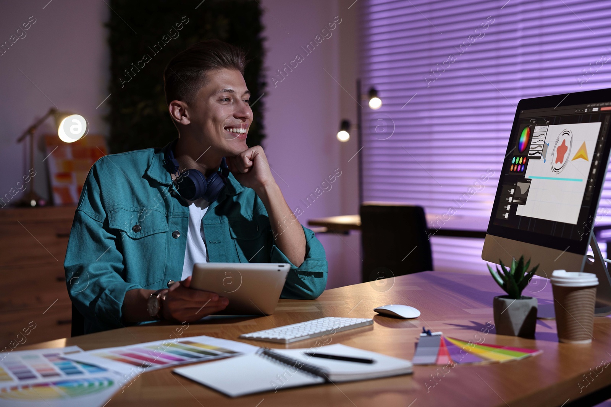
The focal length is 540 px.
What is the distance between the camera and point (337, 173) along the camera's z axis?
5285 millimetres

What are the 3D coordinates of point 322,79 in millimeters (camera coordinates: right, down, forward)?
(161, -1180, 5152)

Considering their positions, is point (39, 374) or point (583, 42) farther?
point (583, 42)

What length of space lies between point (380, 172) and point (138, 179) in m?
3.57

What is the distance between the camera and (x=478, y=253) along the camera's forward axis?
4262 millimetres

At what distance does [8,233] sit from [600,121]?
3070 mm

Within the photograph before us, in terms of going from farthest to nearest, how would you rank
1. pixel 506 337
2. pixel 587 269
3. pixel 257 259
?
pixel 257 259 → pixel 587 269 → pixel 506 337

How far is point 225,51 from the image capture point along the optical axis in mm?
1837

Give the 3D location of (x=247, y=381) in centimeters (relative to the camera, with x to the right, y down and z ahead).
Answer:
(-9, 28, 86)

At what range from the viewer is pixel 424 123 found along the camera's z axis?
4.62 meters

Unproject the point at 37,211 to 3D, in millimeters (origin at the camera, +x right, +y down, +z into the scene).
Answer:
(-1590, 50, 3230)

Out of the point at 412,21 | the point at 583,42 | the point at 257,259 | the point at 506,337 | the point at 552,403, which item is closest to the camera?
the point at 552,403

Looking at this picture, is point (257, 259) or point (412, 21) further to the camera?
point (412, 21)

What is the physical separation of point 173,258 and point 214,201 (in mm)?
223

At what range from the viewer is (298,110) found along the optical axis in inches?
195

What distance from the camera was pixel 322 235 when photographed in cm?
514

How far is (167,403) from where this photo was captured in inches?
31.5

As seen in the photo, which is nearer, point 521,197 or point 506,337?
point 506,337

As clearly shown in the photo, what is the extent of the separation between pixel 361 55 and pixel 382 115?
2.06 feet

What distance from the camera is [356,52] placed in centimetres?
509

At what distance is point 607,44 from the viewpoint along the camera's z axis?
3.57 meters

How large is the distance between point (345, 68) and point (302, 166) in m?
1.05

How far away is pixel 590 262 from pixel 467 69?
3.25 m
